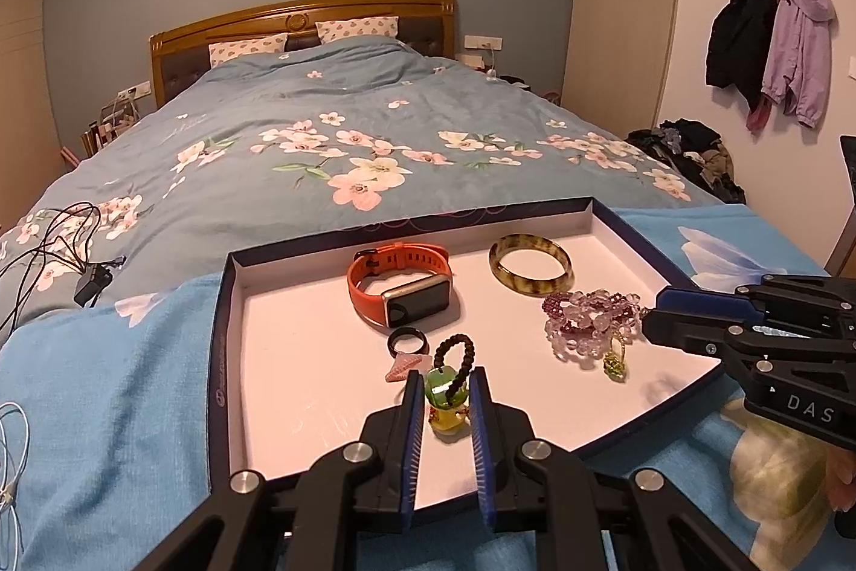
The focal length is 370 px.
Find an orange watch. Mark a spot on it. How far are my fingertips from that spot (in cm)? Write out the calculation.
Where the fingertips would meet: at (443, 382), depth ≈ 13.1 cm
Orange watch: at (408, 303), depth ≈ 21.2 cm
Ahead = object depth − fingertip depth = 21.2 − 13.1 = 8.1 cm
Right of the fingertips ≈ -2.0 cm
Down from the fingertips ≈ -2.5 cm
Straight-line distance = √(ahead² + right² + down²) = √(8.1² + (-2.0)² + (-2.5)²) = 8.7 cm
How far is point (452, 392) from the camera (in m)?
0.122
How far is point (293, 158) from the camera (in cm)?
50.3
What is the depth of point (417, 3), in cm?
165.8
